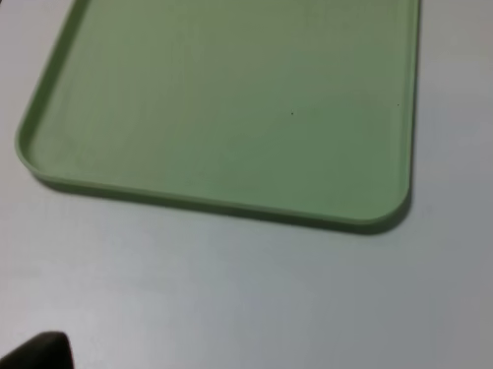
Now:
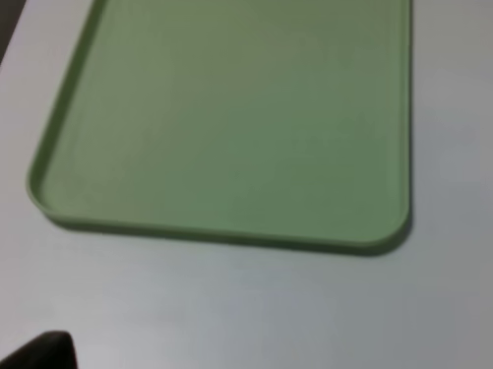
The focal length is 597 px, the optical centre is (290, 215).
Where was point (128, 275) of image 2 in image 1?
[119, 241]
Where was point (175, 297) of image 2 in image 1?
[167, 267]
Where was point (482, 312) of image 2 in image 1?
[479, 296]
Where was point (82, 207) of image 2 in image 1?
[73, 169]
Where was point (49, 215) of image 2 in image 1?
[39, 176]
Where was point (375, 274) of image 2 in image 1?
[372, 252]
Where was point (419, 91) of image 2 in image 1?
[425, 67]
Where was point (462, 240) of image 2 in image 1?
[461, 222]
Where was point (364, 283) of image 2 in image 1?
[361, 262]
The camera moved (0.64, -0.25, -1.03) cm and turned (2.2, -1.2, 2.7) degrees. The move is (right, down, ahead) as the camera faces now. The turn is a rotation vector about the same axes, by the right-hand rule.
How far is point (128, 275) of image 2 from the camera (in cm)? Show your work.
Match in image 1: (119, 241)
Lens distortion: small
Corrected for the turn = (119, 241) rotated by (-2.2, 1.2, -2.7) degrees = (134, 272)
Shift in x = 134 - 128 = 6 px, too small to triangulate
Estimated depth ≈ 40.0 cm
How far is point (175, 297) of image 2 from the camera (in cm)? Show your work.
Match in image 1: (167, 267)
Lens distortion: small
Corrected for the turn = (167, 267) rotated by (-2.2, 1.2, -2.7) degrees = (183, 295)
Shift in x = 183 - 175 = 8 px, too small to triangulate
Estimated depth ≈ 39.1 cm
